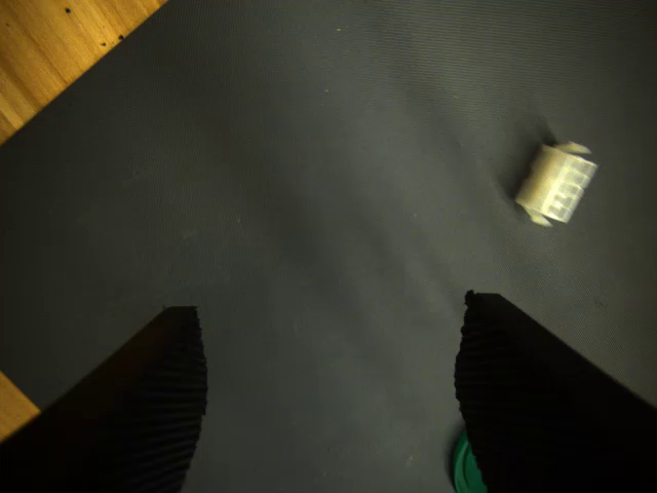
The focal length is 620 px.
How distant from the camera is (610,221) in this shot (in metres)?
0.264

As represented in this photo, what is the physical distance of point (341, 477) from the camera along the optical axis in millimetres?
291

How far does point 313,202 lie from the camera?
0.259 meters

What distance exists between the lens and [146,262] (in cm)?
26.4

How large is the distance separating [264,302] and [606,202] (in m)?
0.150

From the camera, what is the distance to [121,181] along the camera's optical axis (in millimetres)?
255

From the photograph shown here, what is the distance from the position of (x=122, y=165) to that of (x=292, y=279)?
0.083 meters

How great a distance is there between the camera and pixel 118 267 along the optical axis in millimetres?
265

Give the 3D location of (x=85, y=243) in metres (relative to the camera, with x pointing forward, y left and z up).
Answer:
(0.262, 0.102, 0.002)

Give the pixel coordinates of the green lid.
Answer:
(463, 464)

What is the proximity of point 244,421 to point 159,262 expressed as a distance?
83mm

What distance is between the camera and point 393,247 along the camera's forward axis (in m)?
0.265

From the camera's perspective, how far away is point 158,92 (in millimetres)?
245

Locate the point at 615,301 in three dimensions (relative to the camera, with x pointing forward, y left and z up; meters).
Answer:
(0.275, -0.125, -0.023)

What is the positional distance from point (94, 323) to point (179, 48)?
12.1 cm
